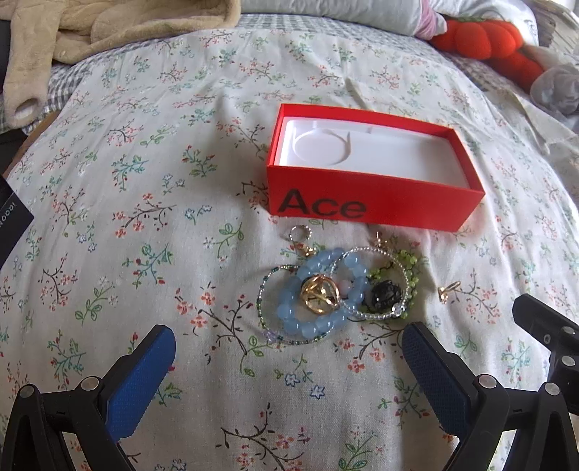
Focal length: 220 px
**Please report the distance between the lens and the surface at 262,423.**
~5.5 in

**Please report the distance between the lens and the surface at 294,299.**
~7.5 in

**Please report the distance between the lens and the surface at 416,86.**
~15.3 in

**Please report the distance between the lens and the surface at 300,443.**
~5.3 in

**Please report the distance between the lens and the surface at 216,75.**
~15.1 in

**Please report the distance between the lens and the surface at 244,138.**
~10.8 in

